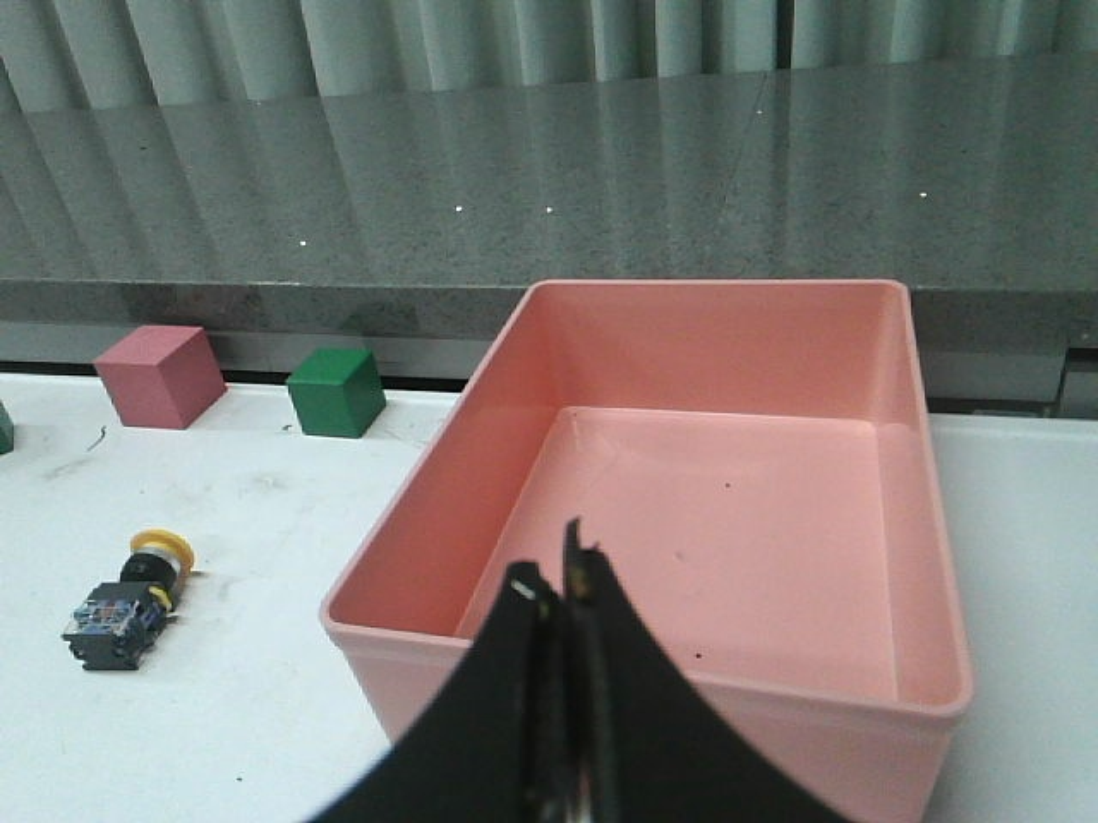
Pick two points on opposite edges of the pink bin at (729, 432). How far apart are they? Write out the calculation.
Actual span ≈ 24.2 cm
Edge pixels: (359, 551), (947, 551)
Span in the image = 947 - 359 = 588 px
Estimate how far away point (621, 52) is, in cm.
111.8
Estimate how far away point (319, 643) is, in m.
0.467
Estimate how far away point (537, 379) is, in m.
0.573
